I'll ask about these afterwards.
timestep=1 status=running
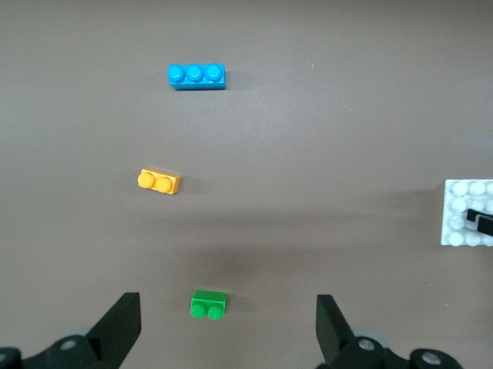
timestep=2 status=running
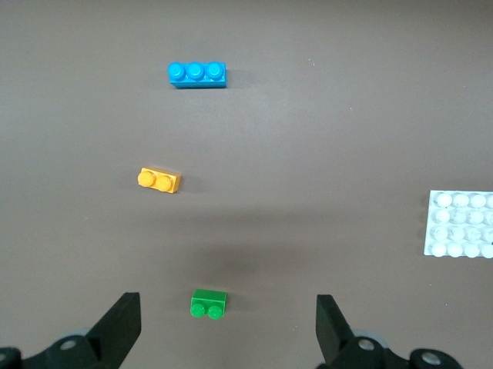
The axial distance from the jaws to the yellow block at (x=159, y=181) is thirty-five centimetres.
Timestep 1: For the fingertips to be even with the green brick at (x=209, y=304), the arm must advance thirty-seven centimetres.
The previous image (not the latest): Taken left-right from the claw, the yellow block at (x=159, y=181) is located fourteen centimetres to the left.
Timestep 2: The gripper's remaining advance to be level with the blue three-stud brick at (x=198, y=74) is thirty-four centimetres.
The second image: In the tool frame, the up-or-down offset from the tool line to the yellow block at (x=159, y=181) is four centimetres up.
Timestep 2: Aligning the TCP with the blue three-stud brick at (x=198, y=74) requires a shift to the left.
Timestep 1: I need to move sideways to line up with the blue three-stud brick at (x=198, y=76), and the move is seven centimetres to the left.
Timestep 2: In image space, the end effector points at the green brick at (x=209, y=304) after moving down.
